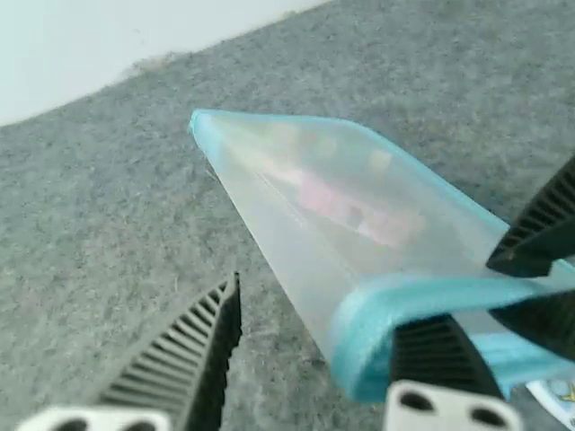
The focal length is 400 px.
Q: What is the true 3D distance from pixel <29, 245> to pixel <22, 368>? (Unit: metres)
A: 0.086 metres
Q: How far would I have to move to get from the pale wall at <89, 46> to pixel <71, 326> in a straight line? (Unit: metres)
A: 0.233 metres
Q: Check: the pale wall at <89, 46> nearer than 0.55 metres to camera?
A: yes
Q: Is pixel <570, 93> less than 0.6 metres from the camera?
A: yes
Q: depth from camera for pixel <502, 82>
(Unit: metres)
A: 0.272 metres
